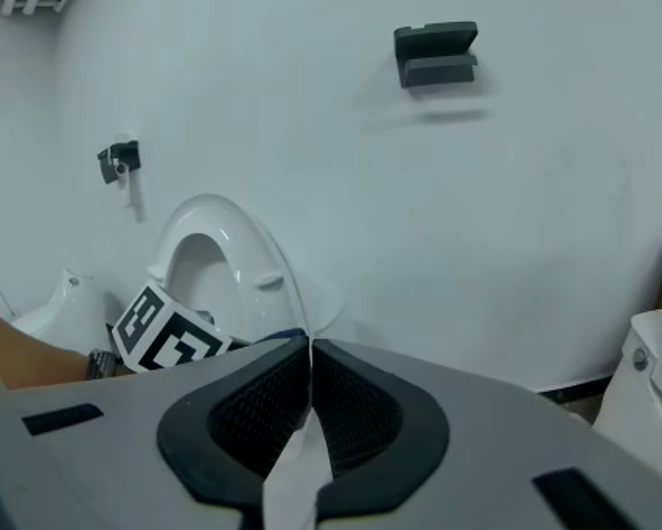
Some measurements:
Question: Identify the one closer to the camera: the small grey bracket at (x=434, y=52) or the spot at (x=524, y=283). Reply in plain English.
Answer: Depth-wise, of the small grey bracket at (x=434, y=52) and the spot at (x=524, y=283), the nearer is the small grey bracket at (x=434, y=52).

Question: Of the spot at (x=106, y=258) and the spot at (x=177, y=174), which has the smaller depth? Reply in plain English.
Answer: Of the spot at (x=177, y=174) and the spot at (x=106, y=258), the one nearer the lens is the spot at (x=177, y=174).

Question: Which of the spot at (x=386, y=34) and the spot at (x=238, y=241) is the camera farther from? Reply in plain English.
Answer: Seen from the camera, of the spot at (x=386, y=34) and the spot at (x=238, y=241) the further one is the spot at (x=386, y=34).

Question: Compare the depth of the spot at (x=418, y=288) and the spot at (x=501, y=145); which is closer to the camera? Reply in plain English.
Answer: Between the spot at (x=418, y=288) and the spot at (x=501, y=145), the lens is nearest to the spot at (x=501, y=145).

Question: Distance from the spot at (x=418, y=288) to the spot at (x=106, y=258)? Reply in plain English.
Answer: The real-world distance between the spot at (x=106, y=258) and the spot at (x=418, y=288) is approximately 59.4 inches.

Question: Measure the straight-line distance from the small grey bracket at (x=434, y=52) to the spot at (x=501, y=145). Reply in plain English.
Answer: Straight-line distance, the small grey bracket at (x=434, y=52) to the spot at (x=501, y=145): 9.9 inches.

